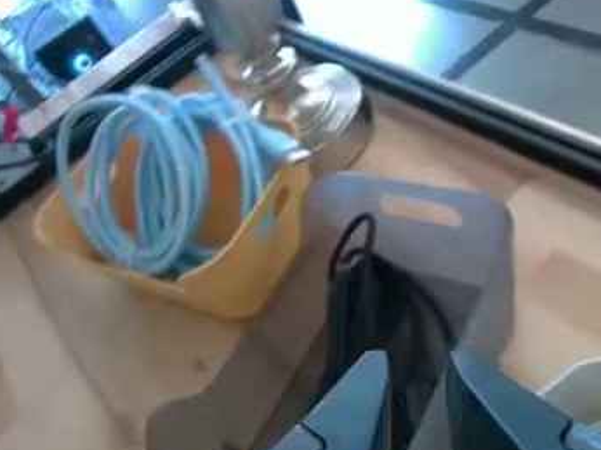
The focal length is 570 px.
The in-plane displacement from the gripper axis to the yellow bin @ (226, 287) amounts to 10.9 cm to the left and 7.4 cm down.
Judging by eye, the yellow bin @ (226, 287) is 37.0 cm from the camera.
